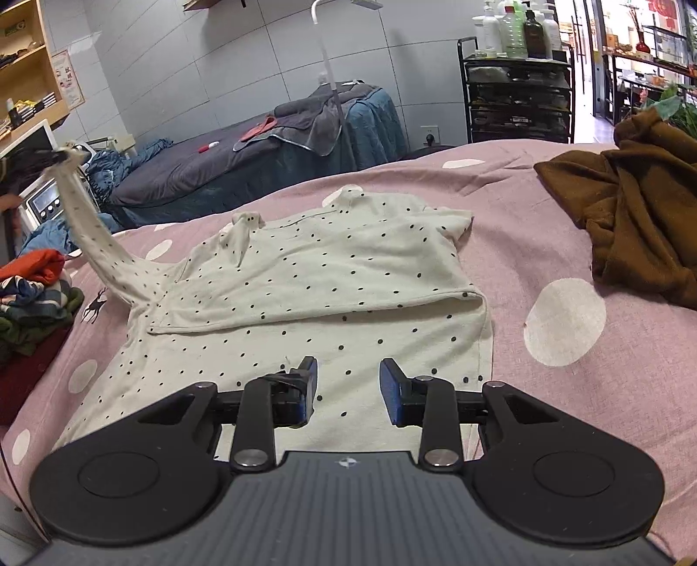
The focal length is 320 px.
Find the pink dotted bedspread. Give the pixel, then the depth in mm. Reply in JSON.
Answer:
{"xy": [566, 392], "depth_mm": 160}

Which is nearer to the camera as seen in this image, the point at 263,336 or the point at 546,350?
the point at 546,350

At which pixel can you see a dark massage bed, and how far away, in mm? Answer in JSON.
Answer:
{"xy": [218, 166], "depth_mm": 1051}

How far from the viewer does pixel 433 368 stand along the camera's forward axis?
0.23m

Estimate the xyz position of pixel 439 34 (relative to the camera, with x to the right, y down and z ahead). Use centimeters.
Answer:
(37.9, -102.9, 101.8)

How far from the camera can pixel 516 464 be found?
0.05 m

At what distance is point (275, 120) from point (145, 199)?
2.771ft

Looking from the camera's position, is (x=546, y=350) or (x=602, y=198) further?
(x=602, y=198)

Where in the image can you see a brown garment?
[631,208]

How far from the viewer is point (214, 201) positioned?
115.0cm

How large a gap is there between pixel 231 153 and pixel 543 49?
1.07m

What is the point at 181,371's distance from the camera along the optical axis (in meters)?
0.31

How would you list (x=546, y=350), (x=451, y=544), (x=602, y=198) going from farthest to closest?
(x=602, y=198) → (x=546, y=350) → (x=451, y=544)

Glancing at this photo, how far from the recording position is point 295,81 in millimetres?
1424

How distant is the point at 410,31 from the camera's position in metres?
1.05

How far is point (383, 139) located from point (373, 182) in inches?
26.99

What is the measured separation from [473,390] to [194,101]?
7.367 feet

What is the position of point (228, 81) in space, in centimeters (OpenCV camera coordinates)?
(-70.1, -117.1, 153.9)

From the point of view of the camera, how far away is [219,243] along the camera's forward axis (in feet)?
1.61

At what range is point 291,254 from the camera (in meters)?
0.40
